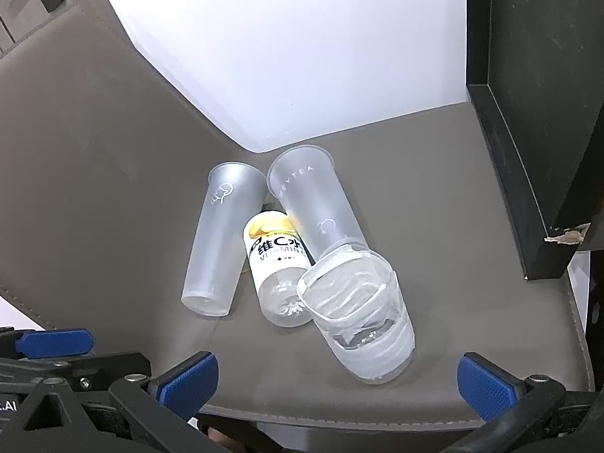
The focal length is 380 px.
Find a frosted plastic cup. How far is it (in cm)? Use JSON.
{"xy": [301, 178], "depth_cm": 41.0}
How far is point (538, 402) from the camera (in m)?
0.076
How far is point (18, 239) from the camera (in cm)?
26.7
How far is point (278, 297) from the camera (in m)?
0.357
